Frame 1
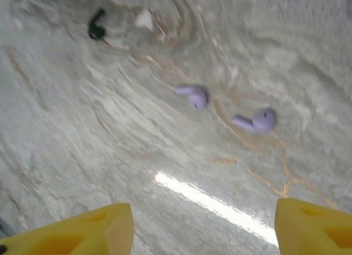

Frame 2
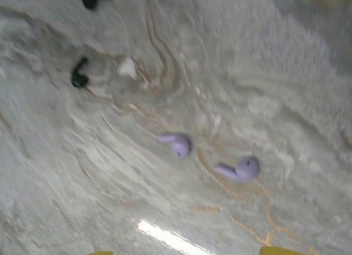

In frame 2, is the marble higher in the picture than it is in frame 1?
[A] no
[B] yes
[A] no
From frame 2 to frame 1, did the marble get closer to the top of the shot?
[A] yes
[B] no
[A] yes
